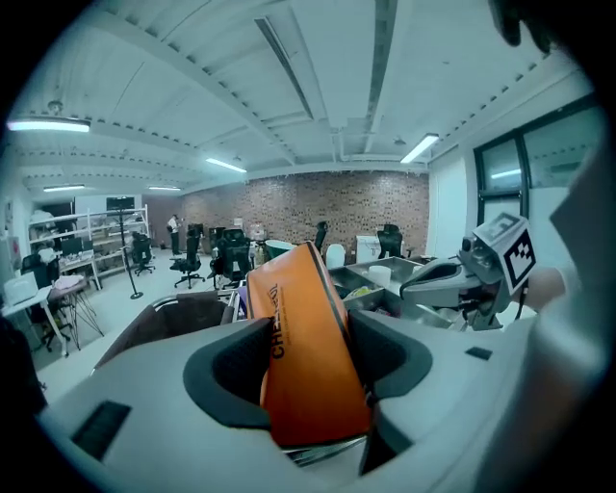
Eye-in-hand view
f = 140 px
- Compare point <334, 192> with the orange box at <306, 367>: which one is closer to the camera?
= orange box at <306, 367>
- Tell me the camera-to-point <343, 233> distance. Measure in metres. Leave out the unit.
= 3.7
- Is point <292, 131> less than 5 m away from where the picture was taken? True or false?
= True
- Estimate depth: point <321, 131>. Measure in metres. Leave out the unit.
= 2.3
